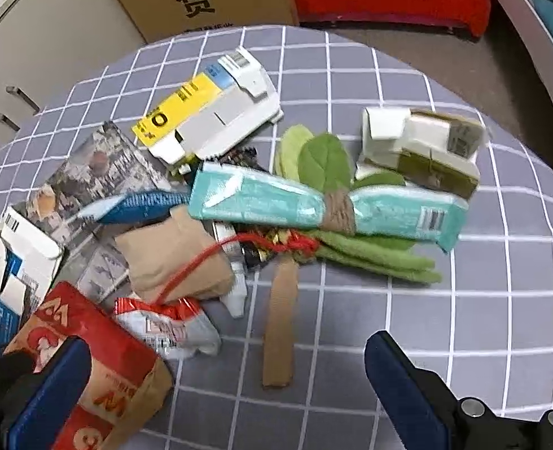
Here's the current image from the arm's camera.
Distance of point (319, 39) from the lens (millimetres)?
Maybe 271 mm.
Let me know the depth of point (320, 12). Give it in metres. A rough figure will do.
That's 1.15 m.
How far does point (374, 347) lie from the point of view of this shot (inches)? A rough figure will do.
Approximately 4 in.
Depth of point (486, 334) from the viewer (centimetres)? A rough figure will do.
The depth is 16 cm.
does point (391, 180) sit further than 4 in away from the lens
Yes.
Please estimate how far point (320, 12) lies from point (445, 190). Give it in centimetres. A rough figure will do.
~124 cm
